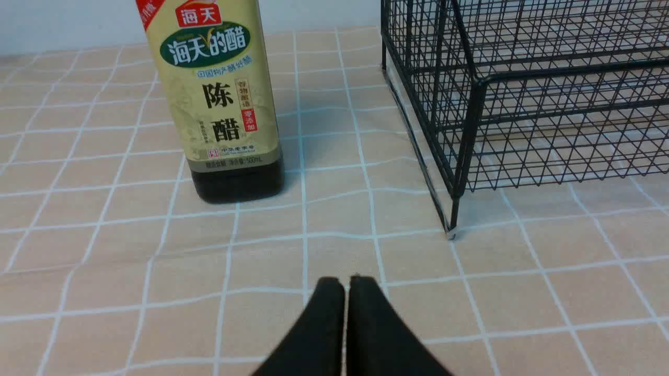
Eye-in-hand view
3D distance between the spot at pixel (485, 284) and the spot at pixel (184, 22):
0.22 m.
farther one between the spot at pixel (492, 213) and the spot at pixel (463, 352):
The spot at pixel (492, 213).
the spot at pixel (3, 196) minus the spot at pixel (184, 22) depth:
0.11 m.
